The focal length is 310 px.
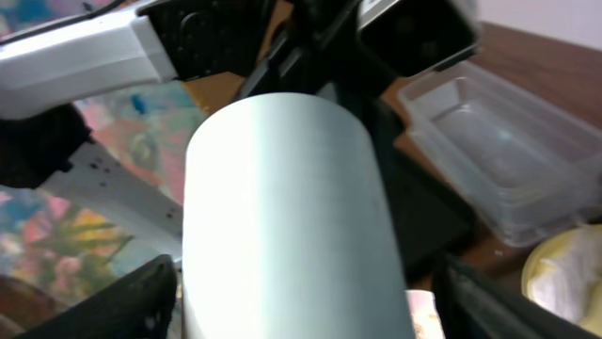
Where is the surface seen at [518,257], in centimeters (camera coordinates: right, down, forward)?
(27.4, 11.1, 37.5)

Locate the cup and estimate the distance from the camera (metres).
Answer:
(281,217), 0.079 metres

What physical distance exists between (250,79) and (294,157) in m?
0.10

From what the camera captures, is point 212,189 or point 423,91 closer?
point 212,189

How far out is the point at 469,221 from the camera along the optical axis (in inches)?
16.47

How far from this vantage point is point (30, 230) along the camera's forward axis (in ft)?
3.71

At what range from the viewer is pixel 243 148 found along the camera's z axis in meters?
0.09

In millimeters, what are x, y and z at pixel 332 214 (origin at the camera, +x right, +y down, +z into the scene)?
(9, 12, 83)

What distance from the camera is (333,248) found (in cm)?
7.7

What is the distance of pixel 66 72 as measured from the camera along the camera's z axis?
247 mm

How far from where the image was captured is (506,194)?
0.34 m

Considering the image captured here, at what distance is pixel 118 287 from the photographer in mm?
73

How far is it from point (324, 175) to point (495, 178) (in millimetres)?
481

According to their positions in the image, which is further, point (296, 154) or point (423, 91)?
point (423, 91)

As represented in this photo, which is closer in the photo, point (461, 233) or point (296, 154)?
point (296, 154)

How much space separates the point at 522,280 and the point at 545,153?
0.677 ft

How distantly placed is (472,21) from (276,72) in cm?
9.3

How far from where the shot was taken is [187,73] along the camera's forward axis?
23.4cm
